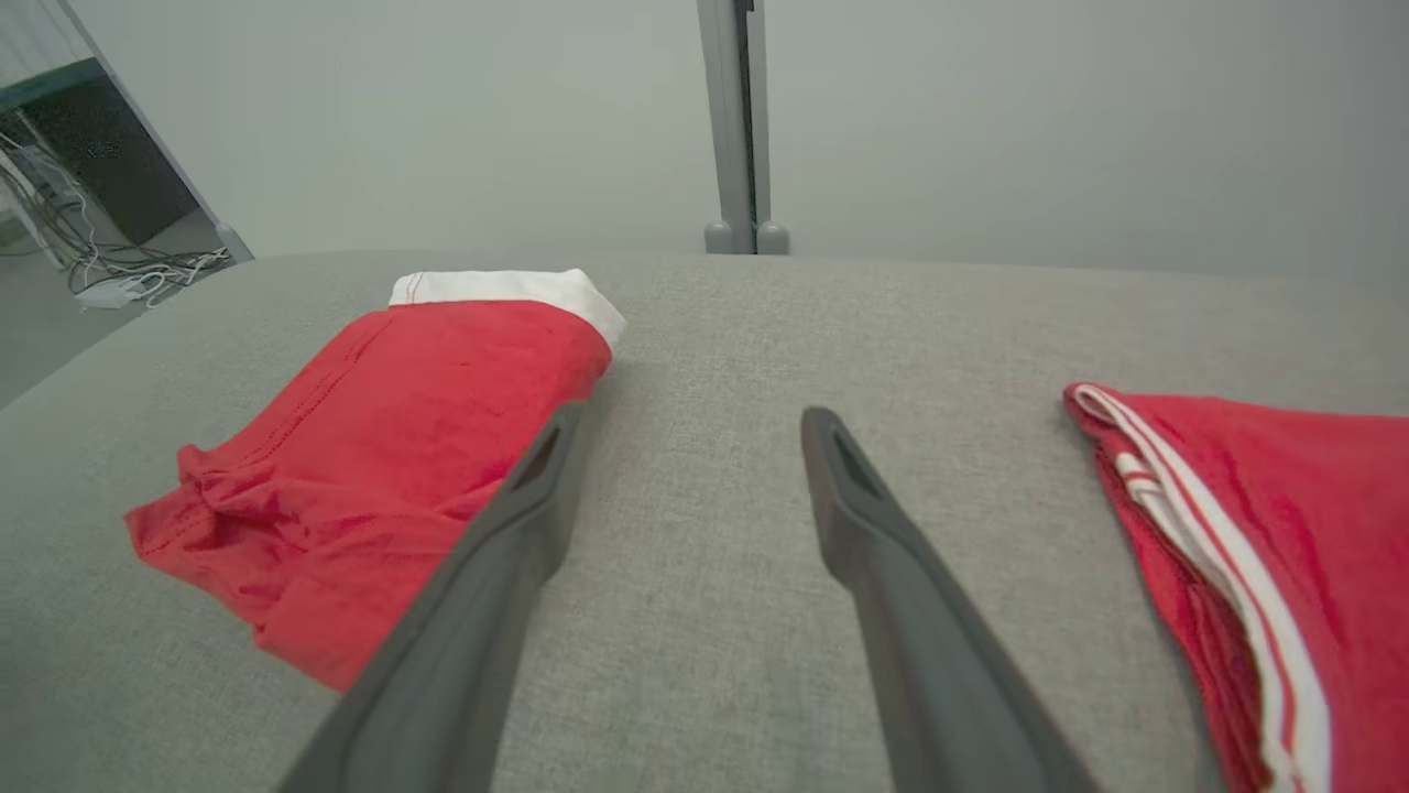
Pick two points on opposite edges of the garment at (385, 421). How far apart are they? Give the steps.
True size ≈ 16.1 cm
Opposite edges: (231, 609), (508, 272)
Apparent size = √((508 - 231)² + (609 - 272)²) = 436 px
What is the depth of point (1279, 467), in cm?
18.0
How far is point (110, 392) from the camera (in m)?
0.361
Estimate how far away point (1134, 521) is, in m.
0.184
